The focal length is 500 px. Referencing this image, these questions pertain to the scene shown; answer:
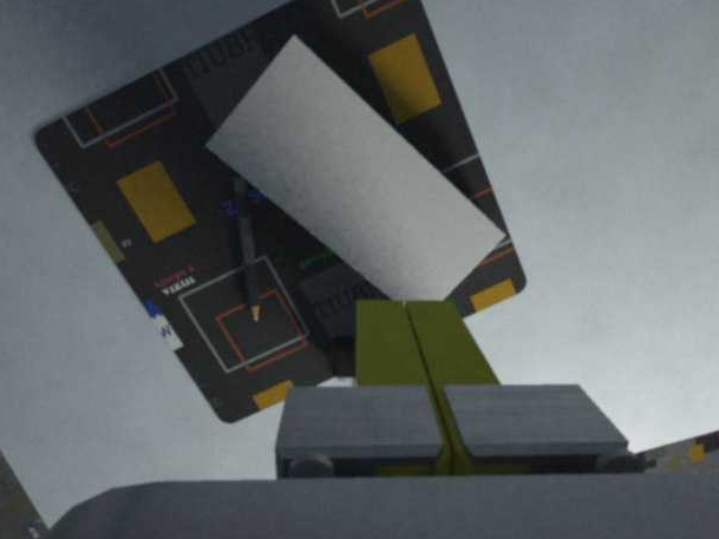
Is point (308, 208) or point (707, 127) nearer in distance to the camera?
point (308, 208)

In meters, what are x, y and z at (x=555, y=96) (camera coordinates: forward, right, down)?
(0.441, 0.175, -0.155)

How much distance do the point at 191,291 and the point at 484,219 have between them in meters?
0.278

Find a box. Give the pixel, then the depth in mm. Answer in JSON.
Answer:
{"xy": [353, 179], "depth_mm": 402}

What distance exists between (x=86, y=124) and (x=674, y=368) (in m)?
0.630

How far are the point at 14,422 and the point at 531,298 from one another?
53.7 centimetres

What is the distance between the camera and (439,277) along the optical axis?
0.434 meters

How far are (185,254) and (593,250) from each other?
39.3cm

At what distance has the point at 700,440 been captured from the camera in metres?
1.398

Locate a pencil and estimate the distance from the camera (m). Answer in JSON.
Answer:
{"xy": [247, 243], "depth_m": 0.450}

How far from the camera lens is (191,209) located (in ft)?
1.468

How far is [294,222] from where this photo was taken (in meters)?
0.458

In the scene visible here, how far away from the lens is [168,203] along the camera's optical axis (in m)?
0.444

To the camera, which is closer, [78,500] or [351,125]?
[351,125]

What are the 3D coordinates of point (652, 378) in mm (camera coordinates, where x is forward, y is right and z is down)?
(542, 320, 119)

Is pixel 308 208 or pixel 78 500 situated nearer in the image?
pixel 308 208

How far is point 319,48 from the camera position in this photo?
41.4 cm

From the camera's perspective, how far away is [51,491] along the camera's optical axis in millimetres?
530

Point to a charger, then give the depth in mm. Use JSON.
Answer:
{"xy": [344, 357], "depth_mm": 469}

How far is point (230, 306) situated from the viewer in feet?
1.571
